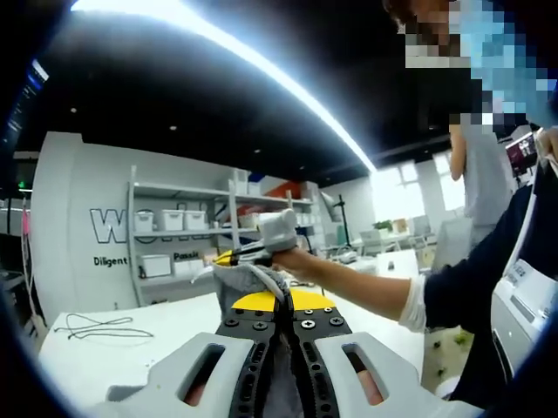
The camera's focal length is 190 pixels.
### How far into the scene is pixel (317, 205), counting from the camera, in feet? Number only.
17.6

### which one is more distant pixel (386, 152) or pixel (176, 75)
pixel (386, 152)

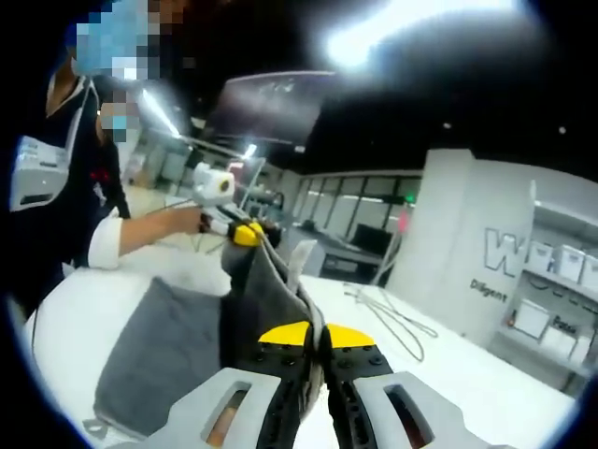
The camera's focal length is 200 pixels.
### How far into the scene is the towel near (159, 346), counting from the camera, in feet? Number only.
0.6

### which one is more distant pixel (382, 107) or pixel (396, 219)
pixel (396, 219)

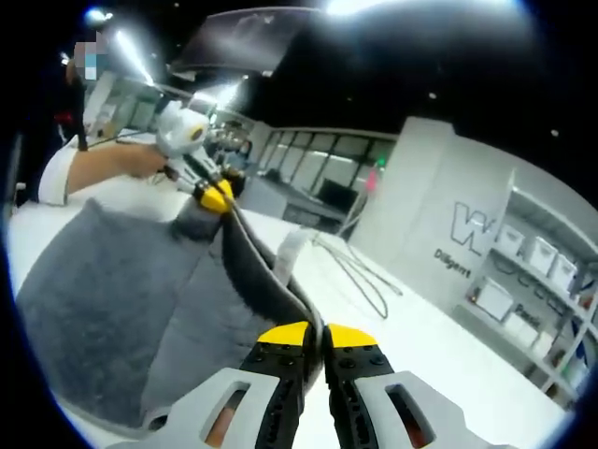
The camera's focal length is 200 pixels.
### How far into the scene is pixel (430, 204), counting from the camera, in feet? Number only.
7.2

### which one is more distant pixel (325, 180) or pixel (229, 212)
pixel (325, 180)

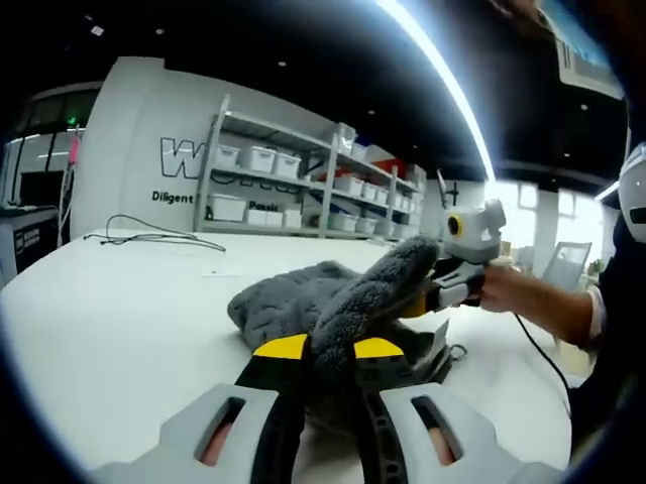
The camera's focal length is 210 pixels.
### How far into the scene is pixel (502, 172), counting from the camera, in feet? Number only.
13.4

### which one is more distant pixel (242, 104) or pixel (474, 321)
pixel (242, 104)

